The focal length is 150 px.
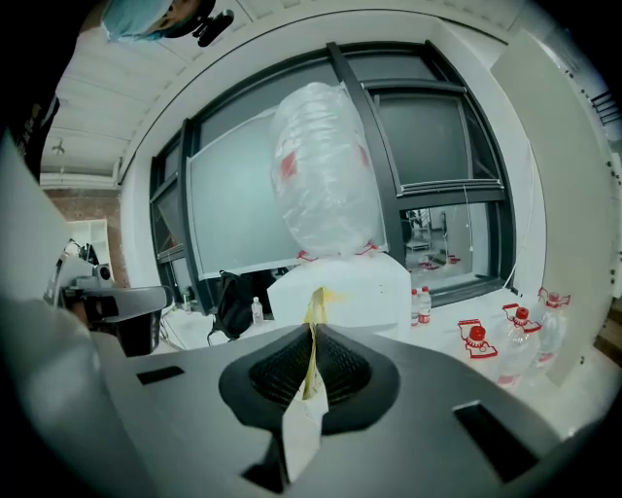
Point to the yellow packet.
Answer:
[315, 309]

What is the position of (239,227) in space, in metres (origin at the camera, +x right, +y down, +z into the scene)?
(-0.599, -0.183, 1.145)

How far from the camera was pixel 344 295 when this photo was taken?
29.2cm

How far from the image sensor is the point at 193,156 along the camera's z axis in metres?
1.208

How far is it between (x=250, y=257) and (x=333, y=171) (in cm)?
105.9

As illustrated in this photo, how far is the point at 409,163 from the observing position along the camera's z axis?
2.590ft

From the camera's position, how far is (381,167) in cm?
74.7

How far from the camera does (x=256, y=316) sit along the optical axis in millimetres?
1063

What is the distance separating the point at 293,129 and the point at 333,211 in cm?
25.8

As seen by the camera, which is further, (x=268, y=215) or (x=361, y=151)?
(x=268, y=215)

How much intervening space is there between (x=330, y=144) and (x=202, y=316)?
1.778m

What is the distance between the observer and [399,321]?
0.267m

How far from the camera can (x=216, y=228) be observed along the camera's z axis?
1.207m

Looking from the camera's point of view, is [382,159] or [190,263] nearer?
[382,159]

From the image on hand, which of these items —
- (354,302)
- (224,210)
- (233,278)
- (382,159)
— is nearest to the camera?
(354,302)

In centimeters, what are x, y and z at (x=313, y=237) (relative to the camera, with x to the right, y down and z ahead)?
(0.4, -2.6, 33.4)

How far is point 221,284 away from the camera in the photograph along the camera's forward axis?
1.006 m

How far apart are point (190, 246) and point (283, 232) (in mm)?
1034
